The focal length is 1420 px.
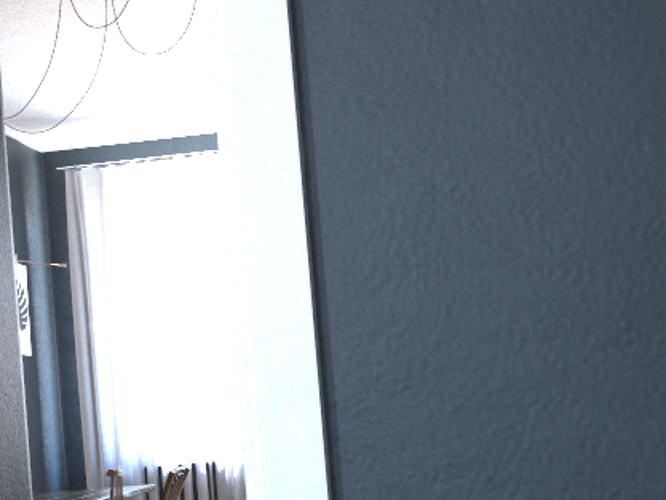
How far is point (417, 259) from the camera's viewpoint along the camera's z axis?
1643 millimetres

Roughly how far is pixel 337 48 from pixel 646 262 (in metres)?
0.43

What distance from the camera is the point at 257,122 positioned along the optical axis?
1654 millimetres

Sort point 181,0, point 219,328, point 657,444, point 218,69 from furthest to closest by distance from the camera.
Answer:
point 219,328
point 181,0
point 218,69
point 657,444

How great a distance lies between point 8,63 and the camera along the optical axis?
24.8 feet

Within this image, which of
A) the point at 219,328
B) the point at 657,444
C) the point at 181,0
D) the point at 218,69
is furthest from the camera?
the point at 219,328

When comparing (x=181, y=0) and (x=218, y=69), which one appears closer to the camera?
(x=218, y=69)

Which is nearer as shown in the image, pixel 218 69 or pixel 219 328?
pixel 218 69

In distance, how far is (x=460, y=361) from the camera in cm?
163

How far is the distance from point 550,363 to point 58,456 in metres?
8.20

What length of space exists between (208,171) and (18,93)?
1.55 m

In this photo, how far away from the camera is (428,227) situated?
1.64m

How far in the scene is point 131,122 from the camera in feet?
30.6

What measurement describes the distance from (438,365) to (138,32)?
19.1 feet

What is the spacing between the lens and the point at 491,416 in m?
1.61

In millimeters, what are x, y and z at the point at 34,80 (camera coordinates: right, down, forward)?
(-1675, -945, 7991)

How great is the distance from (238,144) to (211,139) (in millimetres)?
8025

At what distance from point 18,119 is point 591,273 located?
25.3ft

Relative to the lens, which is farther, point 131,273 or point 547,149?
point 131,273

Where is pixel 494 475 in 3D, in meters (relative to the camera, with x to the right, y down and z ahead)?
(0.18, 0.26, 1.61)

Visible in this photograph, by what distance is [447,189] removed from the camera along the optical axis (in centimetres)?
165

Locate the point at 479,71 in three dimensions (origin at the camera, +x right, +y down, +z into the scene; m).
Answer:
(0.17, -0.21, 1.65)

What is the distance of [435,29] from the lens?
5.46 ft
